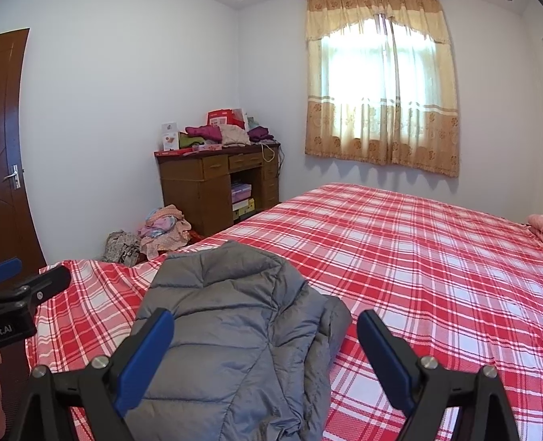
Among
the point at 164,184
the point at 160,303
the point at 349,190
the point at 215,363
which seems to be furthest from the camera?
the point at 164,184

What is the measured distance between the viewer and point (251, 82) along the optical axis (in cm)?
261.5

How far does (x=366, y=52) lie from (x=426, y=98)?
691 mm

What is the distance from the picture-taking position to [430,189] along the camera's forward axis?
6.384ft

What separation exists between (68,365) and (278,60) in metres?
2.98

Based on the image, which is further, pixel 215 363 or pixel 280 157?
pixel 280 157

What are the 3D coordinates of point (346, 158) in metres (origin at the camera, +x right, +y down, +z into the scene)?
(0.722, -0.609, 2.271)

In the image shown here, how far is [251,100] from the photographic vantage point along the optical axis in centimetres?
268.6

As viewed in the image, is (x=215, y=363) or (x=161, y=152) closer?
(x=215, y=363)

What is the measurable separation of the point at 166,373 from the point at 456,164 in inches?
94.75

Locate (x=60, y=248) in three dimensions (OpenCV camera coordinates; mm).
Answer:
(-1590, 161, 1343)

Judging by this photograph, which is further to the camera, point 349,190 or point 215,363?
point 349,190

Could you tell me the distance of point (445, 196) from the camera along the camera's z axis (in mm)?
1877

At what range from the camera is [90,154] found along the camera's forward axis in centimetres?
147.1

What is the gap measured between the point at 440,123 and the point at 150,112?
254.4 centimetres

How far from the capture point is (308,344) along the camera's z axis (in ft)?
0.87

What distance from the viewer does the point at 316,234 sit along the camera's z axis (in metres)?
0.74

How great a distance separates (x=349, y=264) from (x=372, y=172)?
6.344 ft

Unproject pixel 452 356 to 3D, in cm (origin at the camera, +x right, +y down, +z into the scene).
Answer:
(29.3, 20.4, 26.6)

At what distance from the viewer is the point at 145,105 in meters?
1.79

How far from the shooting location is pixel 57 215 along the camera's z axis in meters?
1.30

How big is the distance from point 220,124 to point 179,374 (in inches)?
97.94

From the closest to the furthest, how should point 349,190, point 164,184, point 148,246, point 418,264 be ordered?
1. point 418,264
2. point 349,190
3. point 148,246
4. point 164,184
